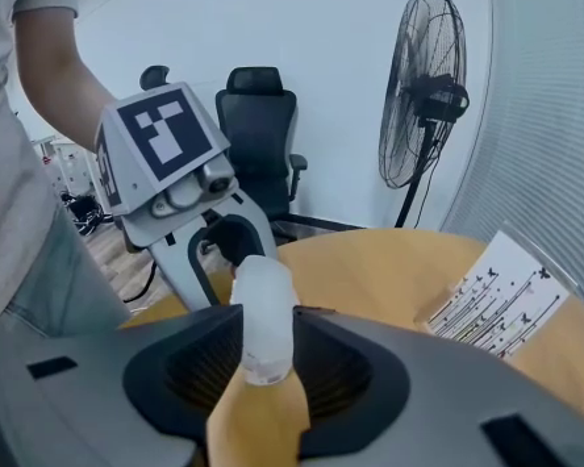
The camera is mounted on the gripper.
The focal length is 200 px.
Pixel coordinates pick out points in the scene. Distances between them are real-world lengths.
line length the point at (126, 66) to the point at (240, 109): 134.6 cm.
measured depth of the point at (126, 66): 105.1 cm.
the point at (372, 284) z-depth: 26.2 cm.
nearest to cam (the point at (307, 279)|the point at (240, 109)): The point at (307, 279).
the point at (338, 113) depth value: 112.5 cm.
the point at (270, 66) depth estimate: 102.2 cm.
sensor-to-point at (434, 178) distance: 109.0 cm.
